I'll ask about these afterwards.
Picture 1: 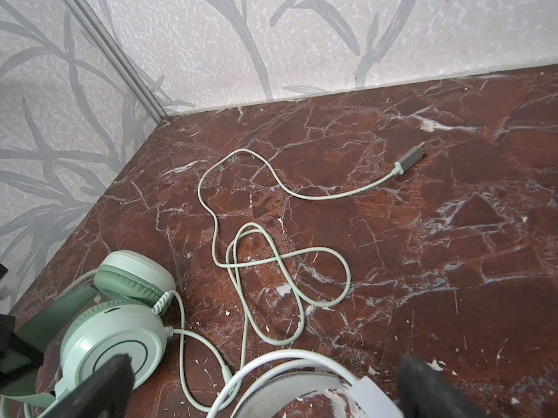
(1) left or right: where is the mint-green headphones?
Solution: Left
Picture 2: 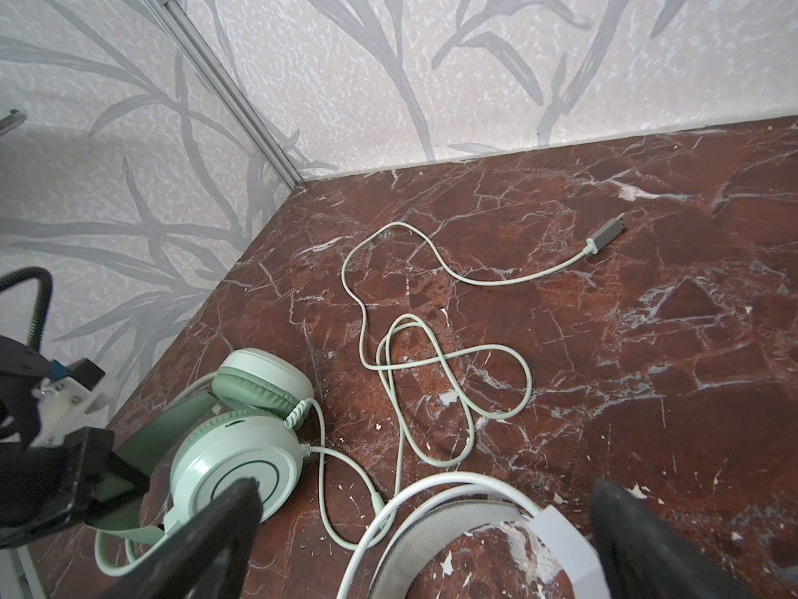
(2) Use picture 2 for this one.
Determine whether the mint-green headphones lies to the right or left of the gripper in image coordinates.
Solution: Left
